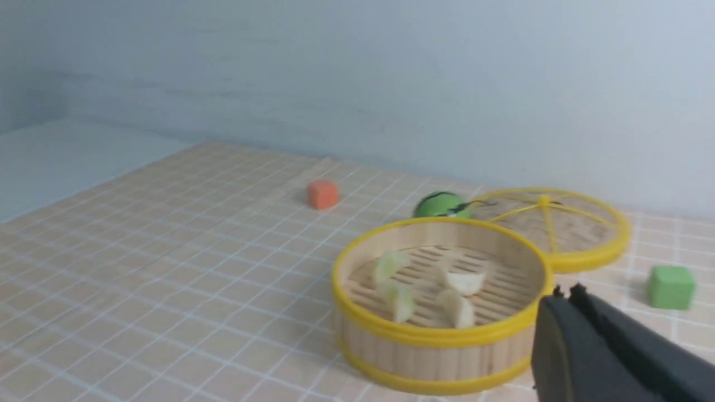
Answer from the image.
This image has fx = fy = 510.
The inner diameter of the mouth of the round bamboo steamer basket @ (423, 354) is 21 cm.
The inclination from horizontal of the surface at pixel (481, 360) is 89 deg.
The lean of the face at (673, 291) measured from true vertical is 6 deg.
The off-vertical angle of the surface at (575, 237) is 81 deg.
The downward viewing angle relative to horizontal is 25 deg.
